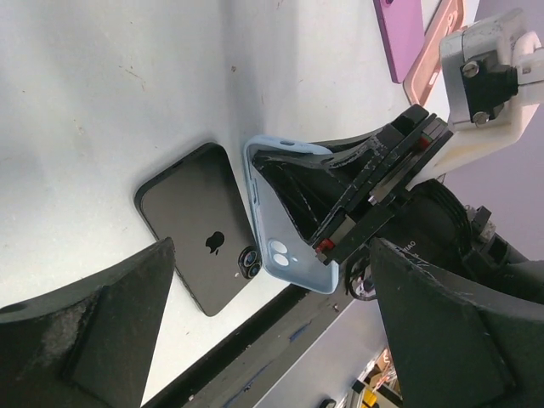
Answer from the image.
How far into the scene is the spot at (314,235), counting from the camera? Tell me briefly. Around 226 millimeters.
Quick one: depth of the spot at (199,151)? Tell me briefly. Looks like 219 millimeters.
What distance is the spot at (348,308) from the camera at? Tell me briefly. Roughly 572 millimeters from the viewpoint.
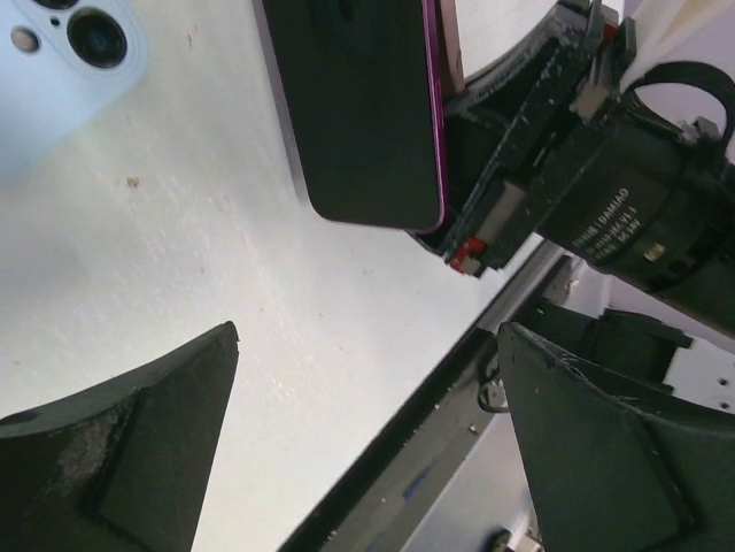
How far into the scene is the spot at (105,326), counting from the camera? Tell me briefly. Around 172 millimeters.
Quick one: depth of the spot at (299,491)? Tell me briefly. Looks like 291 millimeters.
What distance is the spot at (603,514) from the camera at? Tell me briefly. Roughly 81 millimeters from the viewpoint.
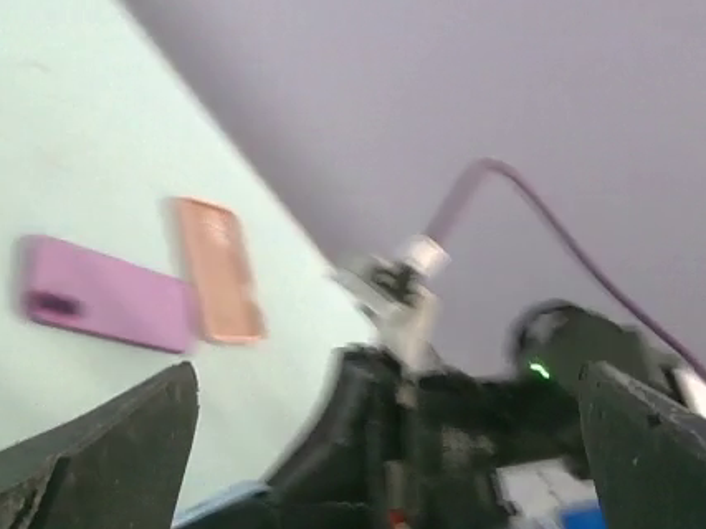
How far into the scene is the spot at (463,475), counting from the camera? Tell me briefly. Around 351 millimeters.
Quick one: depth of the spot at (116,437)? Tell me briefly. Looks like 106 millimeters.
What distance is the spot at (268,324) from the camera at? Tell me briefly. Roughly 642 millimeters from the viewpoint.
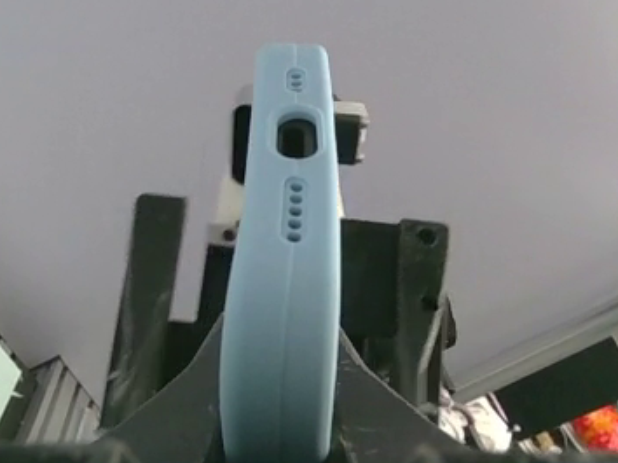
How far into the scene is the spot at (437,123), counting from the camera? Tell me briefly. Around 800 millimeters.
Quick one: depth of the spot at (287,269)? Tell me briefly. Looks like 79 millimeters.
What distance is the spot at (583,252) from the camera at? Tell me briefly. Roughly 900 millimeters from the viewpoint.
